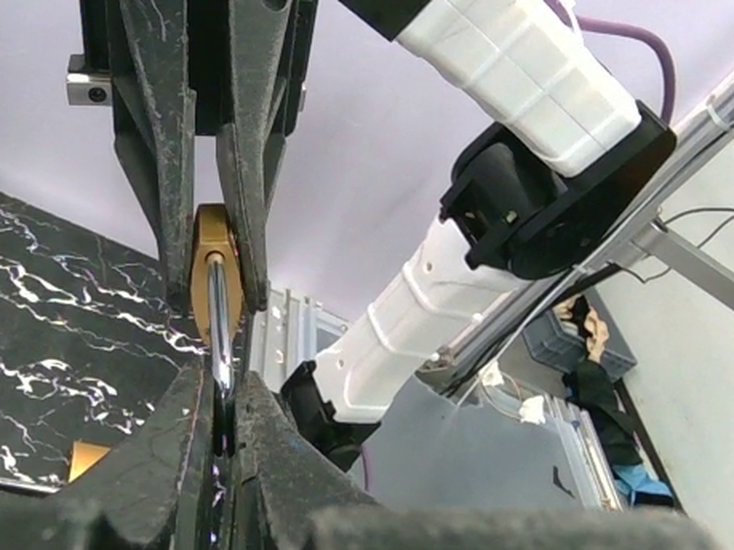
Q: From the camera's point of view, how much farther is the point at x=99, y=263 than the point at x=111, y=427? No need to be exact. Say it as you would aloud.
A: One hundred forty-four millimetres
Q: From the camera's viewpoint, is the point at x=677, y=411 closer in than the point at x=474, y=146?
A: No
Q: Relative to the camera, is the point at x=72, y=231 nearer than the point at x=646, y=299?
A: Yes
Q: What's the distance to the point at x=339, y=483 from the camera position? No need to be exact. Say it as you would aloud.
A: Eighty-five millimetres
Q: What is the direct line distance between the point at x=474, y=146 and the point at x=72, y=231? No need to be exact. Say it as you would aloud.
A: Four hundred ninety-three millimetres
